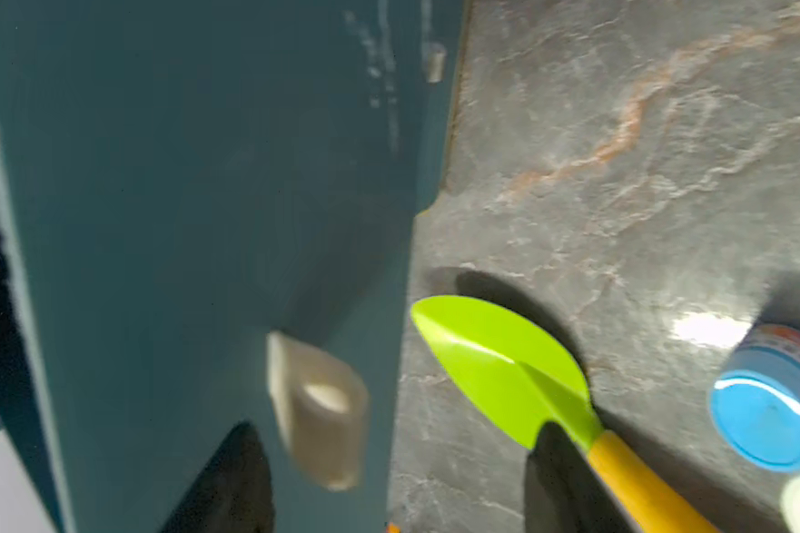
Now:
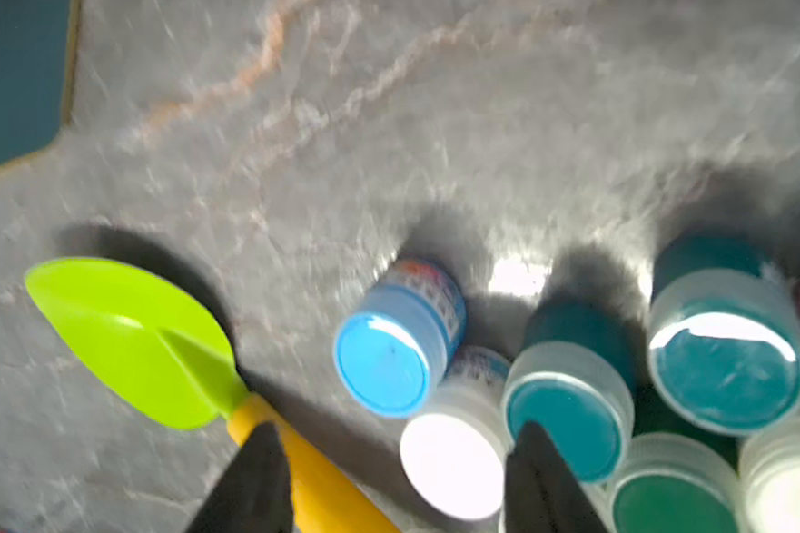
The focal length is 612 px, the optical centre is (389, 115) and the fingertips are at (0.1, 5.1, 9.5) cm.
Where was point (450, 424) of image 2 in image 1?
out of view
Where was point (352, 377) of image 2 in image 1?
[730, 428]
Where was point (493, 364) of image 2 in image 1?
out of view
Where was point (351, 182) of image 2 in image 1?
[710, 248]
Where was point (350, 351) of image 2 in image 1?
[726, 404]
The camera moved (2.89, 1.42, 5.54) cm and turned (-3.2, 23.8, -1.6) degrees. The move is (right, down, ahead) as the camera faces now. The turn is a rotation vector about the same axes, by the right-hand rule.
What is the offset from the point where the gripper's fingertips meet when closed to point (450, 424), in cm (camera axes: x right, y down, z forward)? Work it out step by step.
Match in image 1: out of view, so can't triangulate
Depth by eye ≈ 17.9 cm
Right of the camera ≈ 1.8 cm
Down from the camera ≈ 8.4 cm
Offset = (right, down, depth) - fingertips = (1.8, 8.4, 17.9) - (0.1, 5.1, 9.5) = (1.7, 3.3, 8.4) cm
Between the fingers? no
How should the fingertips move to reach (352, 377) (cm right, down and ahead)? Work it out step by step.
Match in image 1: (730, 428)
Lens distortion: small
Corrected for the turn = (730, 428) rotated by (3.2, -23.8, 1.6) degrees = (435, 357)
Parallax in x = 435 - 352 = 83 px
Pixels from centre = 435 - 389 = 46 px
Depth = (focal length * move right - pixels from centre * move ahead) / parallax = (612 * 2.89 - 46 * 5.54) / 83 = (1768.68 - 254.84) / 83 = 1513.84 / 83 = 18.2 cm
Right of the camera ≈ -1.1 cm
Down from the camera ≈ 7.3 cm
Offset = (right, down, depth) - fingertips = (-1.1, 7.3, 18.2) - (0.1, 5.1, 9.5) = (-1.2, 2.2, 8.7) cm
Between the fingers? no
